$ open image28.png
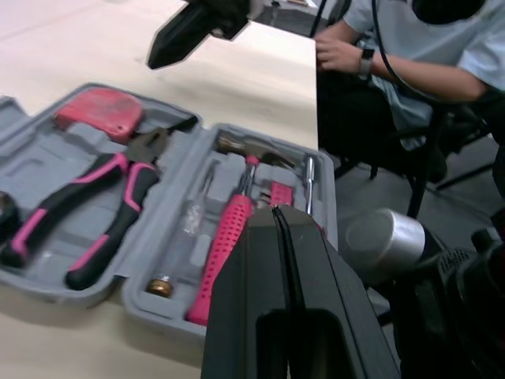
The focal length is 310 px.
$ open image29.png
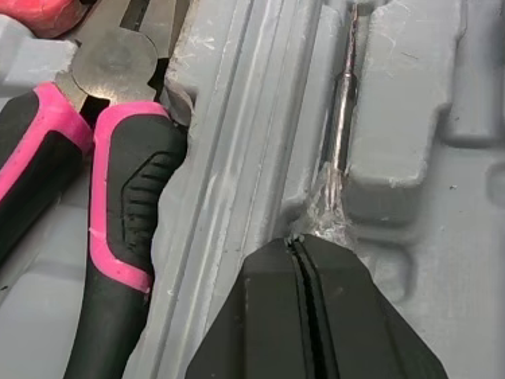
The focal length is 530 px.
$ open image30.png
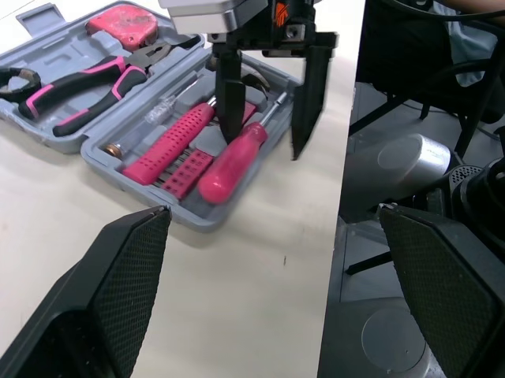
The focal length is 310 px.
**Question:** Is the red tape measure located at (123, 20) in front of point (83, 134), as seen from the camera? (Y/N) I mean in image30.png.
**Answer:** N

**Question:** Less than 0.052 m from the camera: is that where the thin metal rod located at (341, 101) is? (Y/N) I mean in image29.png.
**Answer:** N

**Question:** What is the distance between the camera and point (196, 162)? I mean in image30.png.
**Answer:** 0.237 m

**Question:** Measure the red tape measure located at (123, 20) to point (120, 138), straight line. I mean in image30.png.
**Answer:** 0.166 m

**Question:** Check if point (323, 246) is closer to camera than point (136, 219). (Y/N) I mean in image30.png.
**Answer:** N

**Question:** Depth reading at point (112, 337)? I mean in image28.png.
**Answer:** 0.154 m

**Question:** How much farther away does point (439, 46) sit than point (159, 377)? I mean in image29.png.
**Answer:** 0.020 m

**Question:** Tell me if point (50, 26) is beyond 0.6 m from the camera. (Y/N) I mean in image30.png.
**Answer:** N

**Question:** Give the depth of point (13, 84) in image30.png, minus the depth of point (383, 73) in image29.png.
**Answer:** 0.141 m

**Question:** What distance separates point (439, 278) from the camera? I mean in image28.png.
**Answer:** 0.267 m

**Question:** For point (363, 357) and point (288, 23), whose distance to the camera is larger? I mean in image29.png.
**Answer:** point (288, 23)

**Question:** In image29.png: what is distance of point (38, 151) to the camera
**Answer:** 0.122 m

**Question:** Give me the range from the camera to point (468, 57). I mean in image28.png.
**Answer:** 0.784 m

